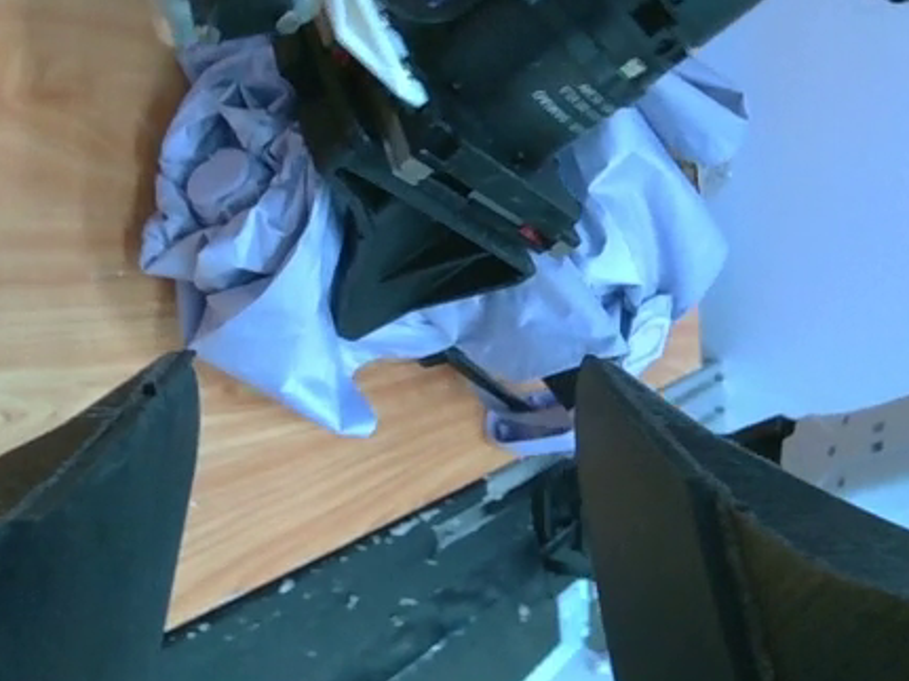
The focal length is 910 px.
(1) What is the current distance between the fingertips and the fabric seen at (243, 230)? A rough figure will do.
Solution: approximately 12 cm
